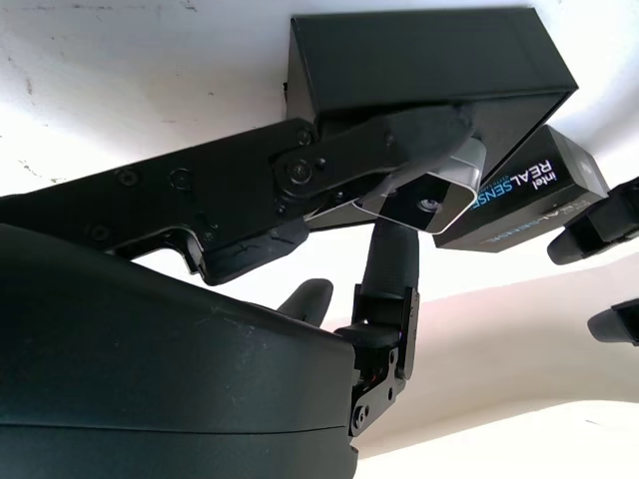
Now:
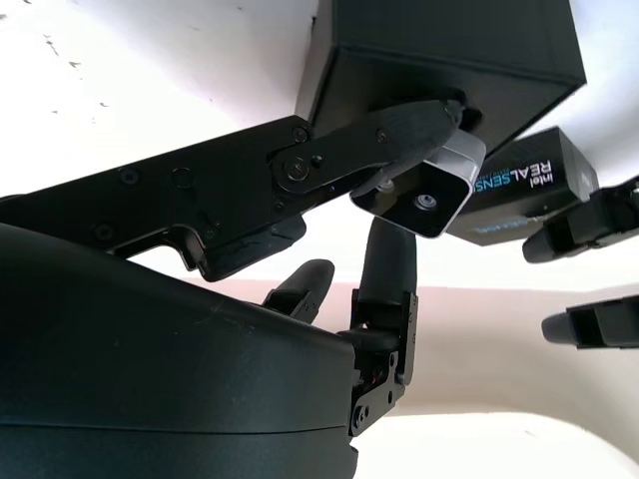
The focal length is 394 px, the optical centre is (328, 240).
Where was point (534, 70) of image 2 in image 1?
[524, 88]
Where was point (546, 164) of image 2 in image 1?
[545, 163]
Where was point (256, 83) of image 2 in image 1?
hidden
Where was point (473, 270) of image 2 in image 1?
[488, 272]
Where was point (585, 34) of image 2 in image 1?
[557, 37]
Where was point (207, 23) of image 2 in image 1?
[182, 112]
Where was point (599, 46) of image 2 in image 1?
[573, 44]
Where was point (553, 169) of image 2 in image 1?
[553, 167]
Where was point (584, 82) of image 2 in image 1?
[576, 87]
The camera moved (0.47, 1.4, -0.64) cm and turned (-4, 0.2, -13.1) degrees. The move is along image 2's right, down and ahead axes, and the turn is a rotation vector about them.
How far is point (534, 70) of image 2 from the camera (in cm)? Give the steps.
Same point in image 1: (524, 88)
Lens distortion: small
Without the rotation = (524, 88) rotated by (4, -0.2, 13.1) degrees = (561, 106)
Parallax in y = 106 − 70 = 36 px
Pixels from centre = 106 − 240 = -134 px
Depth = (focal length × move down − pixels from centre × move ahead) ÷ parallax = (394 × 1.4 − (-134) × (-0.64)) ÷ 36 = (551.6 − 85.76) ÷ 36 = 465.84 ÷ 36 = 12.9 cm
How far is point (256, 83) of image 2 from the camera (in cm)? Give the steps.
Same point in image 1: hidden, so can't triangulate
Depth by eye ≈ 18.6 cm
